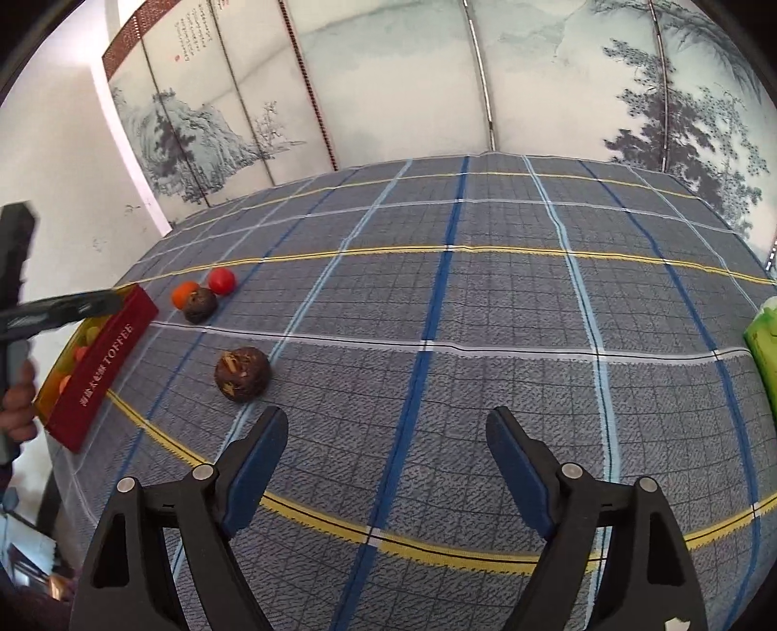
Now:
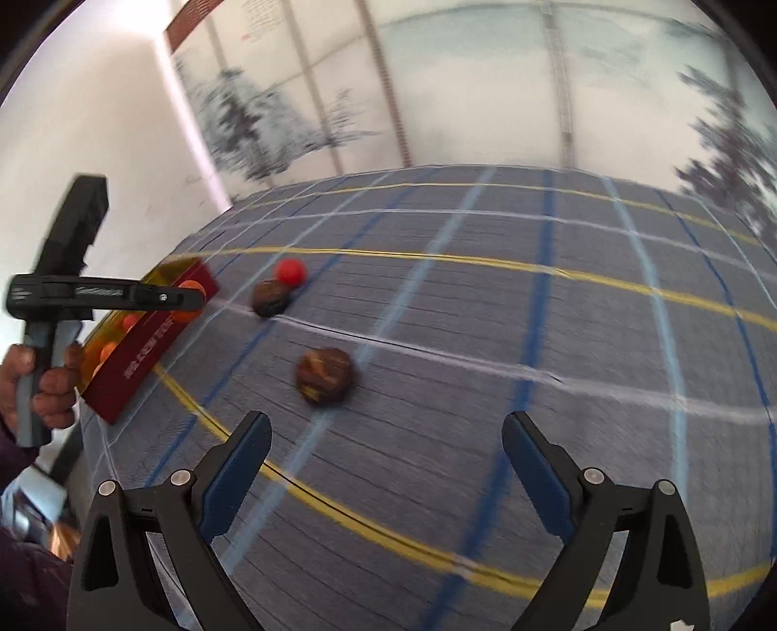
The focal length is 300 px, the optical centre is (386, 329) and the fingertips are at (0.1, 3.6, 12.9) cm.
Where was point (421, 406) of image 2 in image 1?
[328, 390]
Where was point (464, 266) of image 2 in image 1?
[373, 257]
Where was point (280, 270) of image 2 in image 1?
[206, 285]
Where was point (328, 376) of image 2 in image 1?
[241, 372]
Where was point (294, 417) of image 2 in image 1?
[220, 415]
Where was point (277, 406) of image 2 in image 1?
[207, 408]
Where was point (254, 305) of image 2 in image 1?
[186, 319]
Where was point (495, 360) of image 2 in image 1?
[396, 339]
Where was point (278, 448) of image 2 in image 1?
[210, 444]
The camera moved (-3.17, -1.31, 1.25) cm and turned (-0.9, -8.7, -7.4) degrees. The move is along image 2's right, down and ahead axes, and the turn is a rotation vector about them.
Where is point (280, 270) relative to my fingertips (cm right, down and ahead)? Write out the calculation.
Same point in image 1: (206, 285)
Lens distortion: too large to triangulate
Depth by eye ~ 27.9 cm
Right of the camera ~ -10.5 cm
Down from the camera ~ -5.9 cm
Offset = (right, down, depth) - fingertips = (-10.5, -5.9, 27.9) - (0.1, 3.6, 12.9) = (-10.6, -9.5, 15.0) cm
Between the fingers? no
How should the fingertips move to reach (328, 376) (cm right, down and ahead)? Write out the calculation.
Same point in image 1: (241, 372)
Lens distortion: too large to triangulate
Depth by eye ~ 16.6 cm
Right of the camera = (x - centre x) * depth / focal length = (328 - 386) * 16.6 / 300 = -3.2 cm
Down from the camera = (y - centre y) * depth / focal length = (376 - 329) * 16.6 / 300 = 2.6 cm
Offset = (right, down, depth) - fingertips = (-3.2, 2.6, 16.6) - (0.1, 3.6, 12.9) = (-3.3, -1.0, 3.7) cm
Between the fingers? no
